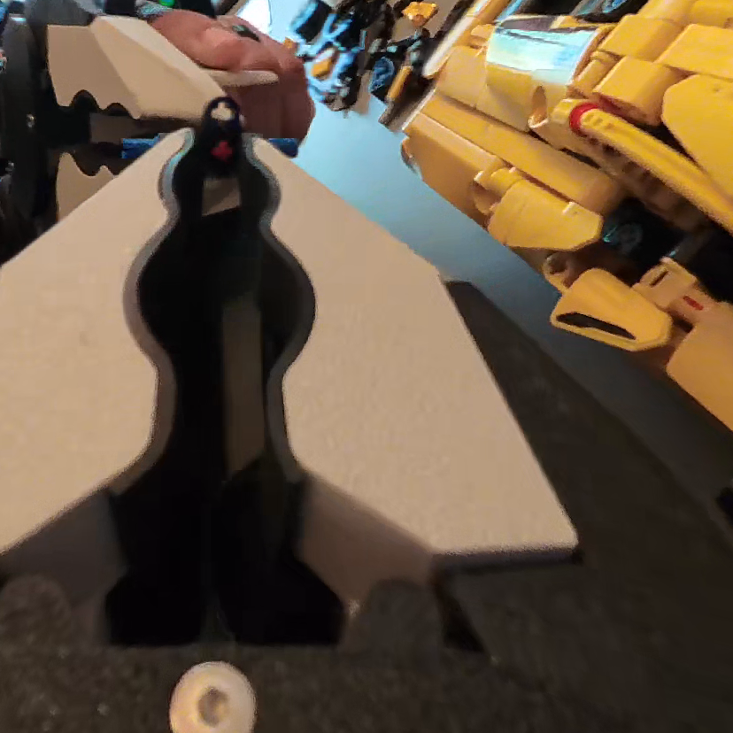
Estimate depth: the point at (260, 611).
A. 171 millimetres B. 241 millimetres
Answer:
B
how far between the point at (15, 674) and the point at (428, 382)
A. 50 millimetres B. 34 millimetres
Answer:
A
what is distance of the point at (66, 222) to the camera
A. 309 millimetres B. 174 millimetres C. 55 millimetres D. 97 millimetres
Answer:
D
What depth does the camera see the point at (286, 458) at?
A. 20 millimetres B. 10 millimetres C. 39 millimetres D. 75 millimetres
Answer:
D
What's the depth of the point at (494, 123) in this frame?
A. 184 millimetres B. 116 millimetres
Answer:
A
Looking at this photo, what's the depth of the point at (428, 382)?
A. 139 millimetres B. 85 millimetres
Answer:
B
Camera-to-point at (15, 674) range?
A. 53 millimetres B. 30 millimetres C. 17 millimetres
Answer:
A
